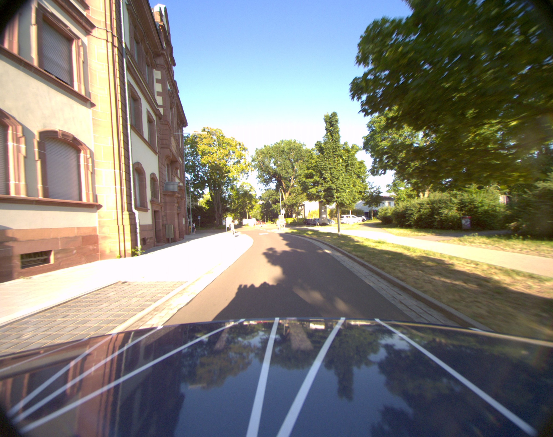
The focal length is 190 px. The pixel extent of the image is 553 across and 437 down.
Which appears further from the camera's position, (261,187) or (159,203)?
(261,187)

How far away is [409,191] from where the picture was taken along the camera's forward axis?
4379 mm

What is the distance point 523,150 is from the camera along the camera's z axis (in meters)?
3.48

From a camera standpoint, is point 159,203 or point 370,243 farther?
point 159,203

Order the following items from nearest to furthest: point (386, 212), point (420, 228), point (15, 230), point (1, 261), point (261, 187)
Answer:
point (1, 261)
point (15, 230)
point (420, 228)
point (386, 212)
point (261, 187)

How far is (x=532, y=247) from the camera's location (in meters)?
7.00

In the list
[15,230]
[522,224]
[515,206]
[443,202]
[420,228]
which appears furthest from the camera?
[420,228]

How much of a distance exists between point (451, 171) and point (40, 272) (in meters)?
11.5

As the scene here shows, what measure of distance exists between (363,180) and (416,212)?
9743mm

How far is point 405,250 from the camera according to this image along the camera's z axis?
8.22 m

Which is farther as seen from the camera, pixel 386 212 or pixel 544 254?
pixel 386 212

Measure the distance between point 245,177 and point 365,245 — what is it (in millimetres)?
38011

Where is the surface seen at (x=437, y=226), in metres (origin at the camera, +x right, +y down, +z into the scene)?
(10.47, 0.41, 12.68)

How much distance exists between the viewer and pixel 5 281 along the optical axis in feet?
17.9

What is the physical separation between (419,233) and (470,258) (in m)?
7.84

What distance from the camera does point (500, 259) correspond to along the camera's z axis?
238 inches

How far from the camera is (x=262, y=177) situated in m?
54.4

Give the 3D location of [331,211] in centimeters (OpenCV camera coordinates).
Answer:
(1516, -249, 5505)

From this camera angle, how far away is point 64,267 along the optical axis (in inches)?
273

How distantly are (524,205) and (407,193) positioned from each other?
325 inches

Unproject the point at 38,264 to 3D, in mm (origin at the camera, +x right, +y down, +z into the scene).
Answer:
(-7903, 1456, 6418)

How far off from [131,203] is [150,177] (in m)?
4.36

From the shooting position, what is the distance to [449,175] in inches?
161
